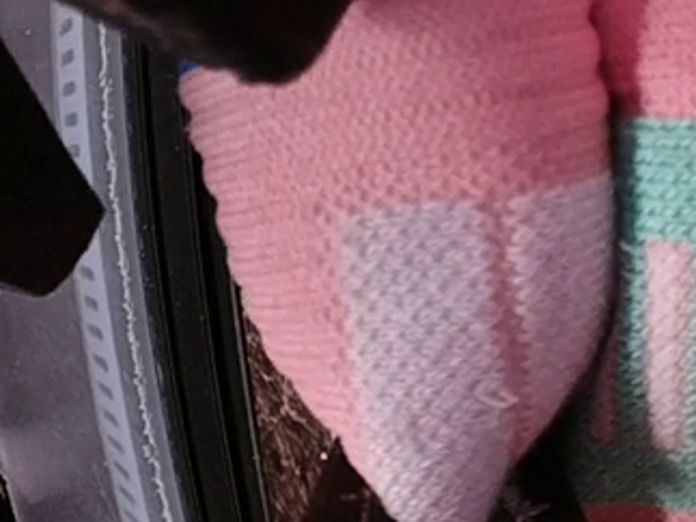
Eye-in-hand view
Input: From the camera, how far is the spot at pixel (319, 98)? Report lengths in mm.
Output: 62 millimetres.
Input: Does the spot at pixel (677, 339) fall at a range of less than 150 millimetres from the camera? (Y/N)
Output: Y.
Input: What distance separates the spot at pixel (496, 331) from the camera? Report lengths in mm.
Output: 61 millimetres.
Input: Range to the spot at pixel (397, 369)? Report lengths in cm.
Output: 6.4 centimetres.
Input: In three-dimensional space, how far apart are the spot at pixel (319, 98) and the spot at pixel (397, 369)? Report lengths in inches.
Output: 1.0 inches.
